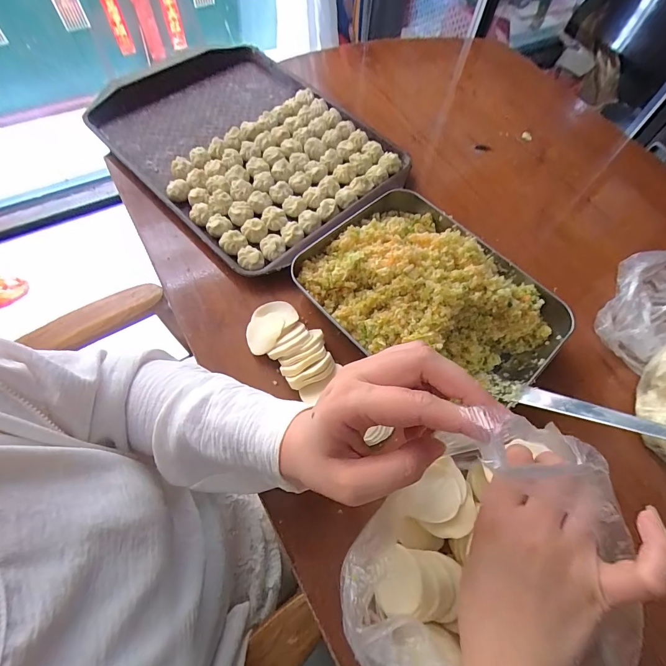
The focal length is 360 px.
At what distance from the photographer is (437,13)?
1.275 metres

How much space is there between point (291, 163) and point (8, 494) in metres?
0.443

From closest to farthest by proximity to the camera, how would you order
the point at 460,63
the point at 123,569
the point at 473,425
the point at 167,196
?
1. the point at 473,425
2. the point at 123,569
3. the point at 167,196
4. the point at 460,63

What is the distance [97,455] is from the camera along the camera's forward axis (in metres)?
0.286

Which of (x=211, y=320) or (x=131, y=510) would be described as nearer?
(x=131, y=510)

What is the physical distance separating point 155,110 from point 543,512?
2.287ft

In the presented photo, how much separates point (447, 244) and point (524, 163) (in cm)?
30.0

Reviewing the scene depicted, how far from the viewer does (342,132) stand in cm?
53.2

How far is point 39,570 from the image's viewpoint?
0.683 ft

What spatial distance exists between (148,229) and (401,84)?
1.973 ft

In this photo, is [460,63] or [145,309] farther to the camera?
[460,63]

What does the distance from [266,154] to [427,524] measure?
478 mm

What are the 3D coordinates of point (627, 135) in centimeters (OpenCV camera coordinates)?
(54.9, -36.9, 67.5)

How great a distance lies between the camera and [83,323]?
0.570m

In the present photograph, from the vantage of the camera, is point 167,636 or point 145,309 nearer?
point 167,636

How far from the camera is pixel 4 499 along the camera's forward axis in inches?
8.54

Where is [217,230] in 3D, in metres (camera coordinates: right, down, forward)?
(-0.140, -0.125, 0.439)

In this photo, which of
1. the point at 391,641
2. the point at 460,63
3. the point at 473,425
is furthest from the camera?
the point at 460,63

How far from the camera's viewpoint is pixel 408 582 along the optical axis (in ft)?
0.872

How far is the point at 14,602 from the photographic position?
192mm

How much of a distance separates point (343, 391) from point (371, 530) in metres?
0.099

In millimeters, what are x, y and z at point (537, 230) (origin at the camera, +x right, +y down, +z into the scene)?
(282, -141, 499)

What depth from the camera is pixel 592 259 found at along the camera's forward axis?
1.549 feet
